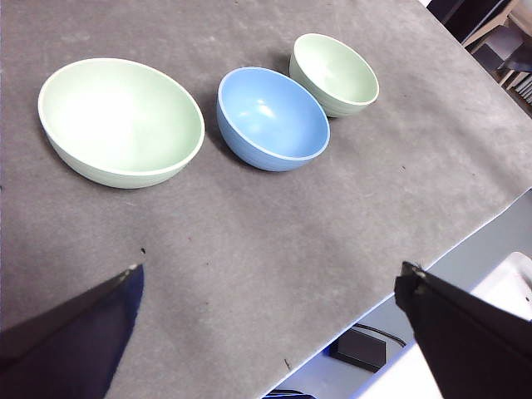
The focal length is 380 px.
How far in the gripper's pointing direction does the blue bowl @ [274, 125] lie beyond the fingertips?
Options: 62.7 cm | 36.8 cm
36.8 cm

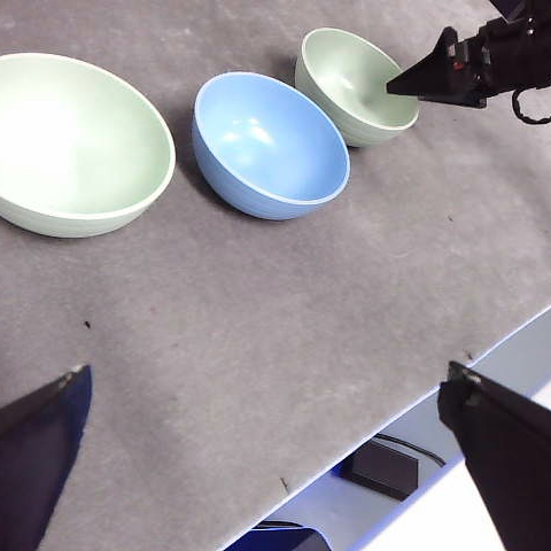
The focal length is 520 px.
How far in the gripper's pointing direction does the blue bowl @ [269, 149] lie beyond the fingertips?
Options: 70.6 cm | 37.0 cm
37.0 cm

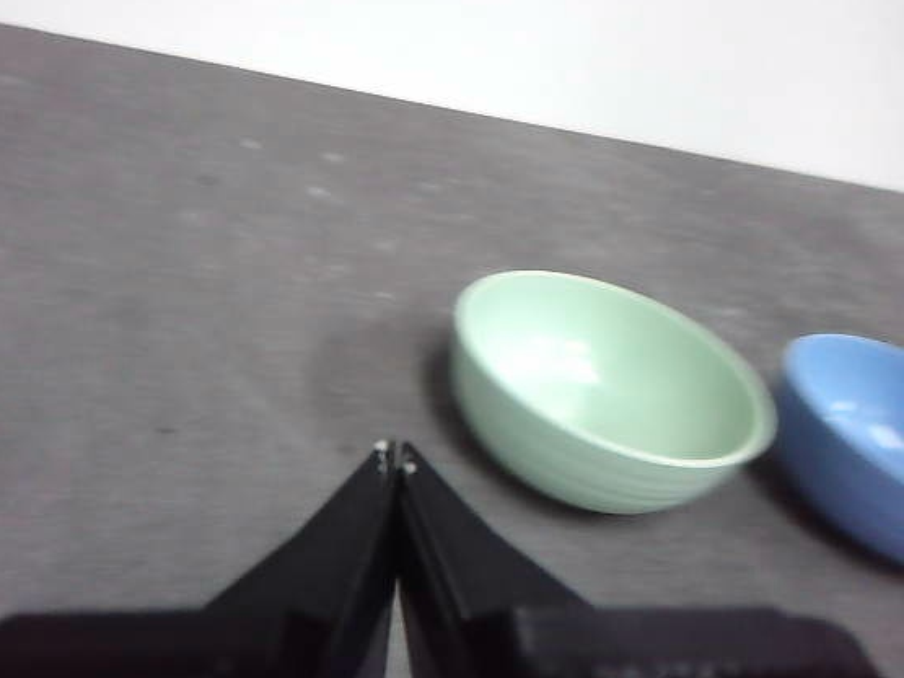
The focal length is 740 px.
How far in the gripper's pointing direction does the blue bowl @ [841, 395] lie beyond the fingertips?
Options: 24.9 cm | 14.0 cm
24.9 cm

